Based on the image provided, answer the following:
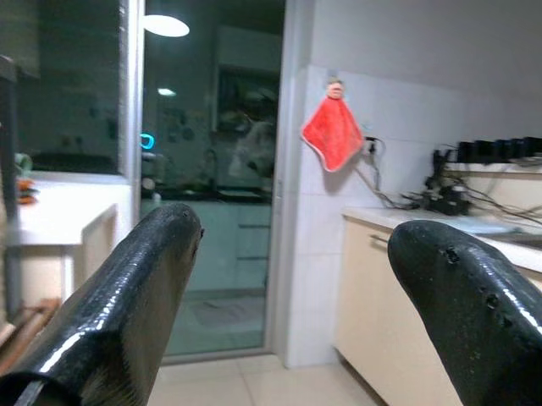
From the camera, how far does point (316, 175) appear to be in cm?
132.2

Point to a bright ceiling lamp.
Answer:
[166, 24]

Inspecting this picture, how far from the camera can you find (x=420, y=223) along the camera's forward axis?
3.68 inches

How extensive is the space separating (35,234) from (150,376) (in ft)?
2.604

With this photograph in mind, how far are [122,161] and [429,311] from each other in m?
1.209

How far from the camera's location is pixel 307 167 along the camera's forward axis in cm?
131.2

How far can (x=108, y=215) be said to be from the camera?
1.026m

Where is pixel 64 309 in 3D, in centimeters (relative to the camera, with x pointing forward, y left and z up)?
(5.9, 3.4, -1.9)

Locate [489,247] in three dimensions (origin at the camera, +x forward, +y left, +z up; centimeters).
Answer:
(7.5, -4.9, -1.1)

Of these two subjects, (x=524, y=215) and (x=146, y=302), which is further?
(x=524, y=215)

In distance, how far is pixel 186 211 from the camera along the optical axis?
0.095 meters

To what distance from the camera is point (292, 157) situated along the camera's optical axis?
4.464ft

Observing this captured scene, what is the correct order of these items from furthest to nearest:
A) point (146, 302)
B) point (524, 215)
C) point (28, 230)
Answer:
1. point (524, 215)
2. point (28, 230)
3. point (146, 302)

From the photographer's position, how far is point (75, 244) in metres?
0.751

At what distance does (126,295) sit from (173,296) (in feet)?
0.065

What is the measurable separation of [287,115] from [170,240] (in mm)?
1339

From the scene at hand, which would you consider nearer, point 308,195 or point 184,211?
point 184,211

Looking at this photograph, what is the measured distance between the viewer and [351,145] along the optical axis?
1280 millimetres
